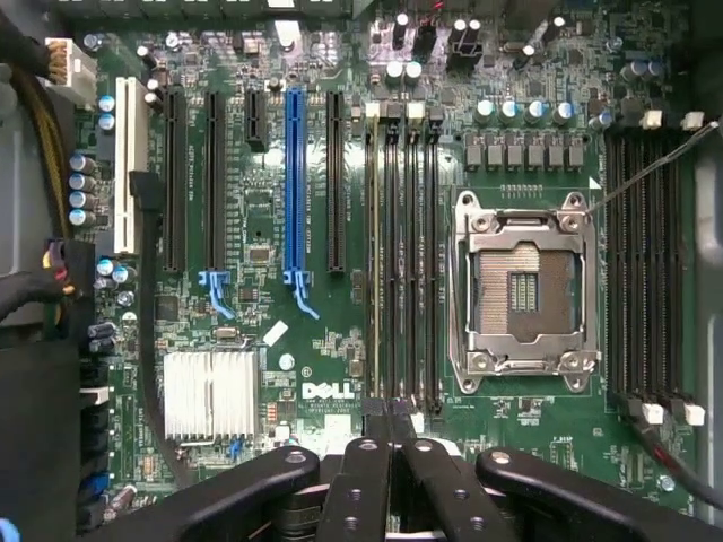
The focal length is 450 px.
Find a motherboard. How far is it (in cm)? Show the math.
Pixel: (388, 226)
Opposite edges: (100, 259), (691, 256)
Span in pixels = sqrt((691 - 100)**2 + (259 - 256)**2) = 591 px
Actual span ~ 30.4 cm
Depth = focal length * actual span / span in pixels = 450 * 30.4 / 591 = 23.1 cm
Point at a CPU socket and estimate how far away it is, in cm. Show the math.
Pixel: (523, 270)
Opposite edges: (523, 210), (523, 375)
Span in pixels = 375 - 210 = 165 px
Actual span ~ 8.3 cm
Depth = focal length * actual span / span in pixels = 450 * 8.3 / 165 = 22.6 cm
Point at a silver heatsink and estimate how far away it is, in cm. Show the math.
Pixel: (209, 386)
Opposite edges: (163, 396), (256, 393)
Span in pixels = sqrt((256 - 163)**2 + (396 - 393)**2) = 93 px
Actual span ~ 4.5 cm
Depth = focal length * actual span / span in pixels = 450 * 4.5 / 93 = 21.8 cm
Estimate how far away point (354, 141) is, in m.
0.23
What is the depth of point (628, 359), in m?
0.23
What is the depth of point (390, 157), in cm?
22.6
